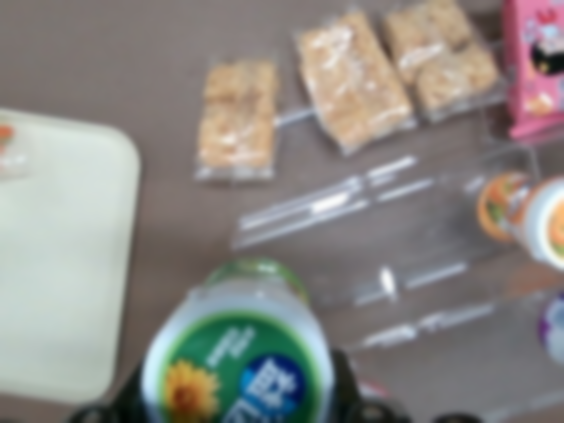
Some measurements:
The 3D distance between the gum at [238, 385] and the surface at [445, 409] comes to 40.0 centimeters.
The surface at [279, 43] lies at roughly 40.8 centimeters from the camera.
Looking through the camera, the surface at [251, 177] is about 37.0 centimeters away.
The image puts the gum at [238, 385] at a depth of 12.7 centimeters.
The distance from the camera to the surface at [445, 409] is 45.4 centimeters.
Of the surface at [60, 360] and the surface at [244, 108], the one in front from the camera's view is the surface at [244, 108].
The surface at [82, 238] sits 42.4 centimeters from the camera.
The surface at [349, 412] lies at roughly 10.6 centimeters from the camera.
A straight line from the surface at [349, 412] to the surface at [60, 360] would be 41.7 centimeters long.
